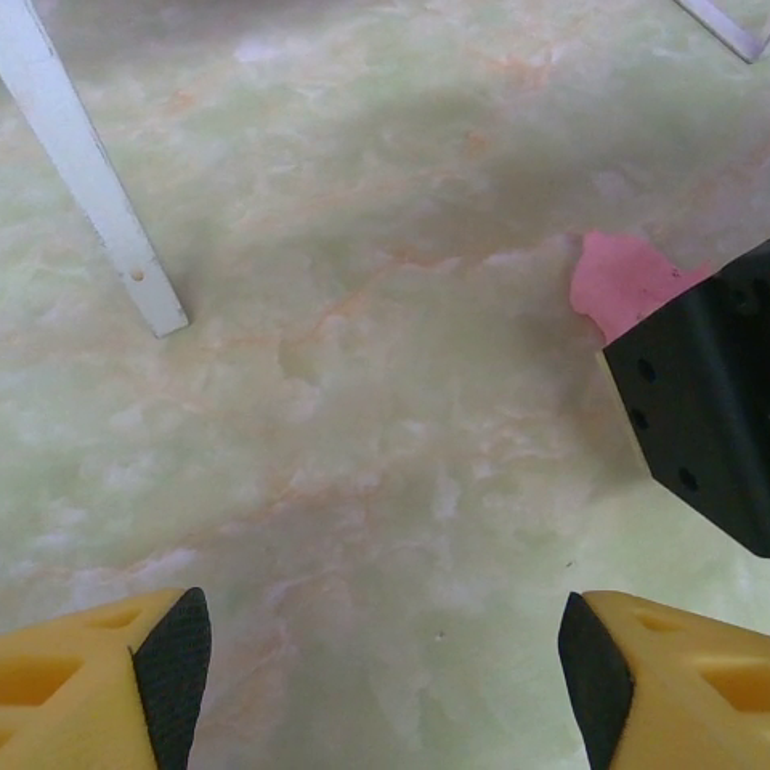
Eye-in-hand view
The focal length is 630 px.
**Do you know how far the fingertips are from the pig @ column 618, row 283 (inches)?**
5.5 in

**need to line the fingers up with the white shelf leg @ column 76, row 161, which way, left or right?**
left

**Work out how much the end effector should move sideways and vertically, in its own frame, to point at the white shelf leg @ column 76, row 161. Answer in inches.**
left by 2.8 in; up by 1.9 in

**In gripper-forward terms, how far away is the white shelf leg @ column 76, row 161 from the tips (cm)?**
7.9 cm

